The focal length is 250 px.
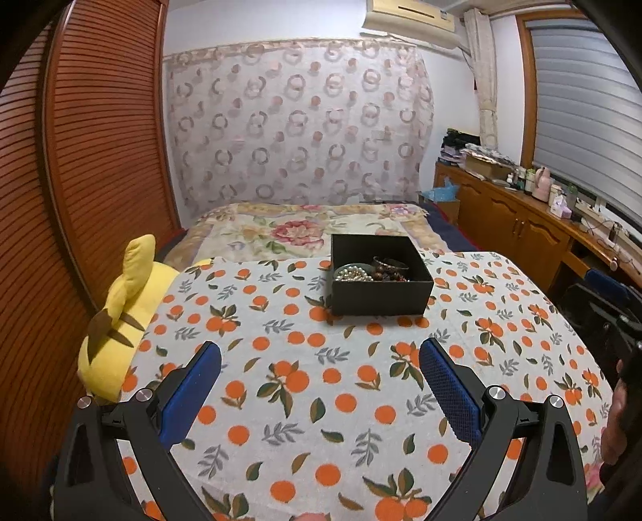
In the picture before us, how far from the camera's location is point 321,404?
8.47 inches

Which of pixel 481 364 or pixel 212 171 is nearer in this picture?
pixel 481 364

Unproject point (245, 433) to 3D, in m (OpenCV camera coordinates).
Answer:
(-0.070, 0.148, 0.186)

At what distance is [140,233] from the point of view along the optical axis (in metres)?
0.825

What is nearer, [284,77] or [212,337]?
[212,337]

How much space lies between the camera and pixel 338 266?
0.408m

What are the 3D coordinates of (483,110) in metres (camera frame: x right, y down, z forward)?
(1.422, -1.430, 1.453)

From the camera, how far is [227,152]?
71.17 inches

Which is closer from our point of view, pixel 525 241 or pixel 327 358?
pixel 327 358

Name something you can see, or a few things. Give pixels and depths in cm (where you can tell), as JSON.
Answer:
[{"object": "black open box", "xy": [381, 296], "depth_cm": 29.6}, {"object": "pearl strand", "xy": [353, 274]}, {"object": "wooden cabinet", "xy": [522, 228], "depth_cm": 114.0}, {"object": "bangle", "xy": [391, 262]}, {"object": "floral bedspread", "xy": [305, 232], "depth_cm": 119.4}, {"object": "yellow plush toy", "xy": [120, 321], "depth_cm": 39.7}]

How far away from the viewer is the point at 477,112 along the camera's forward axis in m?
1.694

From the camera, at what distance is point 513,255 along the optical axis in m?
1.235

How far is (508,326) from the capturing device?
28.4 centimetres

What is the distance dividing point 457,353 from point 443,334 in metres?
0.034

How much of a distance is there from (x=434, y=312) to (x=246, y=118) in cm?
204.8

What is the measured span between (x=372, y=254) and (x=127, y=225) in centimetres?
90.7

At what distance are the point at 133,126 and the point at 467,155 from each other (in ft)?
7.110

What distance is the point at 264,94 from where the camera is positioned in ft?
5.201
